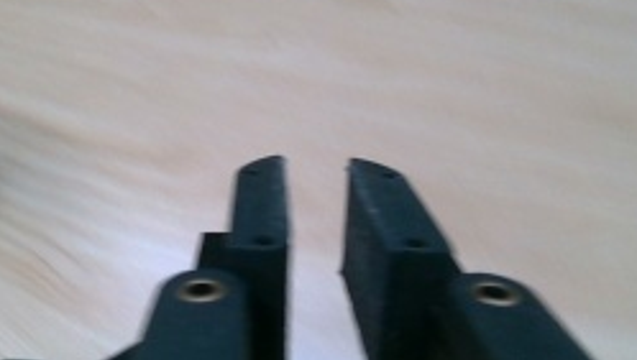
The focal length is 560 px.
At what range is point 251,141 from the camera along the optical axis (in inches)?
9.62

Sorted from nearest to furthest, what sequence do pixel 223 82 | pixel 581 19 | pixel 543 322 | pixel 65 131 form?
pixel 543 322
pixel 65 131
pixel 223 82
pixel 581 19

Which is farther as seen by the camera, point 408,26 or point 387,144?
point 408,26

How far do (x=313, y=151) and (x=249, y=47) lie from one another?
88 mm

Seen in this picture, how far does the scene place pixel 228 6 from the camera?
1.069ft

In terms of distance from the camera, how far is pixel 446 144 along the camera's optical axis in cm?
24.9

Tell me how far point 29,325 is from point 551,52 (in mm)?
277

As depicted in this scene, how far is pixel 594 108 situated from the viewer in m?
0.271

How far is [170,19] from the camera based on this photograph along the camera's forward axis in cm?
31.3

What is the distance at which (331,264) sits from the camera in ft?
0.659

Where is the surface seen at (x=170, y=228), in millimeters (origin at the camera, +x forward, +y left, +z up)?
(209, 57, -19)

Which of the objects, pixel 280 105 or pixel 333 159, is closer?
pixel 333 159

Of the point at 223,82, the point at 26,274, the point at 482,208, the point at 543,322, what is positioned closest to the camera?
the point at 543,322

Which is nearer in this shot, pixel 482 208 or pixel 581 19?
pixel 482 208

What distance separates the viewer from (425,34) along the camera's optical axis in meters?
0.311

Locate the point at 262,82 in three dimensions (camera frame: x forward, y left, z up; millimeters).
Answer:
(274, 28, 48)

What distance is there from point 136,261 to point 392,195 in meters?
0.133

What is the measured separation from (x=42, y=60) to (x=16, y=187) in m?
0.094

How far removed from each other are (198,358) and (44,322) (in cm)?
14.2

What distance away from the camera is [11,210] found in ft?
0.692

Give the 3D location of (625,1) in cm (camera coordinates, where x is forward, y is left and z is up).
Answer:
(34.3, -18.0, 10.5)

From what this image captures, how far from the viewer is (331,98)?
0.267 metres
